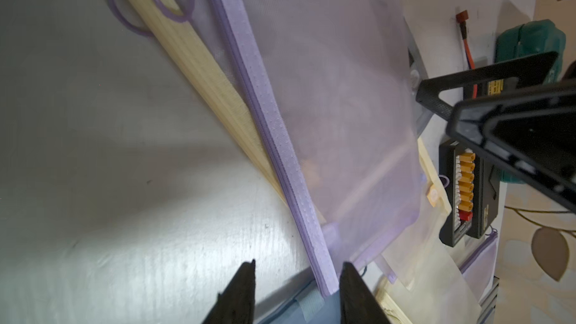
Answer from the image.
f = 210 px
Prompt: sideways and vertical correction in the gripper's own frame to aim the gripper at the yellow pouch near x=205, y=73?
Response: Left by 50 mm; up by 73 mm

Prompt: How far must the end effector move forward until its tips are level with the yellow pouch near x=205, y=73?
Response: 58 mm

